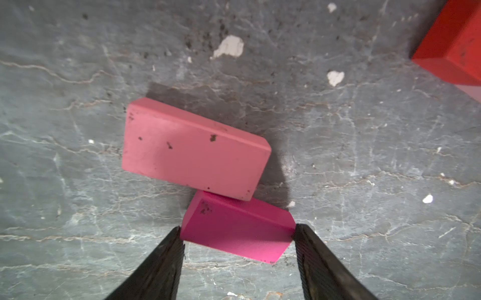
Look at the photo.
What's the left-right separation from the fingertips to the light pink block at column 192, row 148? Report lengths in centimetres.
It's 2.0 cm left.
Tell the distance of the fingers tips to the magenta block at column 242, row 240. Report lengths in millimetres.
About 6 mm straight-line.
